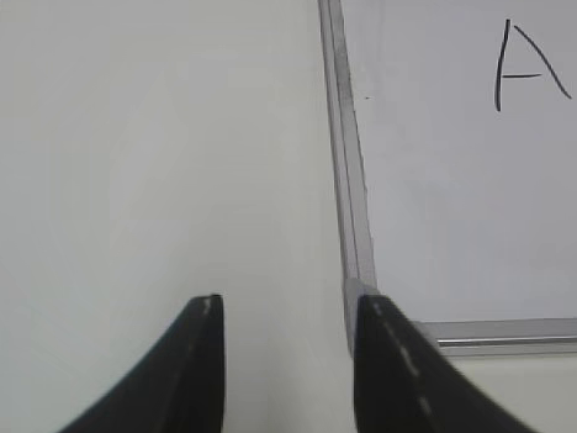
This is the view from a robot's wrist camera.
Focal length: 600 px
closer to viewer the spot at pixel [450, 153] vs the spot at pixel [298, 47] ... spot at pixel [450, 153]
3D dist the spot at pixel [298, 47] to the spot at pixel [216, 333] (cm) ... 44
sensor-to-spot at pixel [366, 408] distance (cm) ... 11
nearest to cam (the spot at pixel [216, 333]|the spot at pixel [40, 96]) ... spot at pixel [216, 333]
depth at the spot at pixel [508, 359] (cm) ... 36
